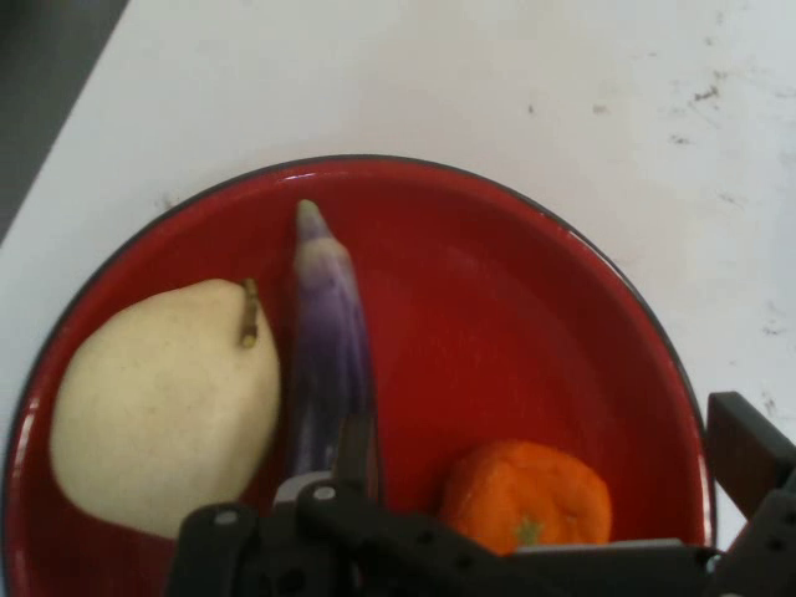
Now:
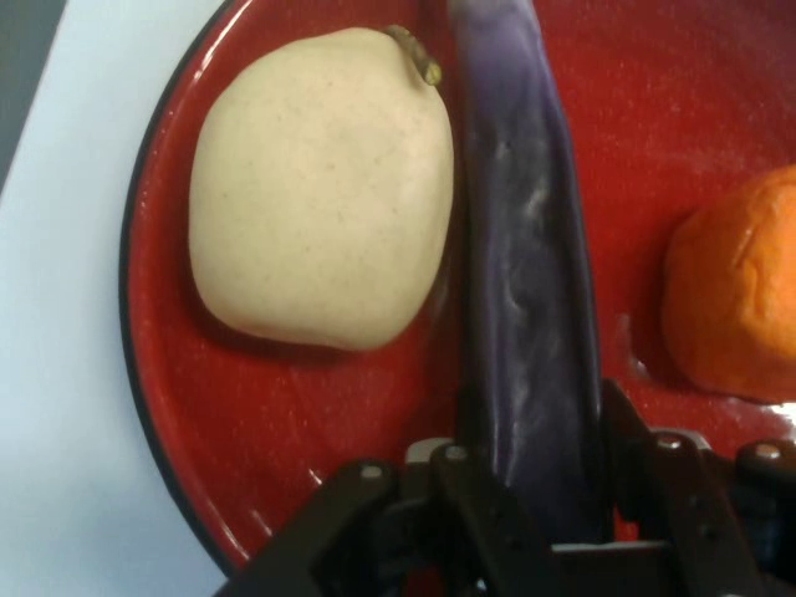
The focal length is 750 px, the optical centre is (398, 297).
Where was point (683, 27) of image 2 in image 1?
[493, 295]
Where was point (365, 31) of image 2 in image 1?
[220, 285]
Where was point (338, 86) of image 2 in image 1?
[174, 346]
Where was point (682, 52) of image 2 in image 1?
[490, 314]
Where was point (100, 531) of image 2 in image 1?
out of view
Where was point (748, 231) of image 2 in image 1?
[469, 495]
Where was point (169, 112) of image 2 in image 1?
[65, 329]
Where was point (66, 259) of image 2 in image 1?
out of view
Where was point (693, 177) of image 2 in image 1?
[482, 417]
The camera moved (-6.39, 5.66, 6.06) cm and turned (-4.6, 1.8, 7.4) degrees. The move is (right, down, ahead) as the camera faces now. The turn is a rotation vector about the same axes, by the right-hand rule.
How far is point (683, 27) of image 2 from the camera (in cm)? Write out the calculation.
Same point in image 1: (493, 295)
Lens distortion: small
With the camera's turn undone = (493, 295) rotated by (4.6, -1.8, -7.4) degrees = (465, 224)
Disparity in x = 465 - 683 = -218 px
Pixels from centre = 465 - 398 = 67 px
Depth = (focal length * move right - pixels from centre * move ahead) / disparity = (750 * (-6.39) - 67 * 6.06) / (-218) = (-4792.5 - 406.02) / (-218) = -5198.52 / (-218) = 23.8 cm
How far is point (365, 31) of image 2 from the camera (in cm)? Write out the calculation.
Same point in image 1: (220, 285)
Lens distortion: small
With the camera's turn undone = (220, 285) rotated by (4.6, -1.8, -7.4) degrees = (190, 249)
Disparity in y = 249 - 31 = 218 px
Pixels from centre = 249 - 297 = -48 px
Depth = (focal length * move down - pixels from centre * move ahead) / disparity = (750 * 5.66 - (-48) * 6.06) / 218 = (4245 - (-290.88)) / 218 = 4535.88 / 218 = 20.8 cm
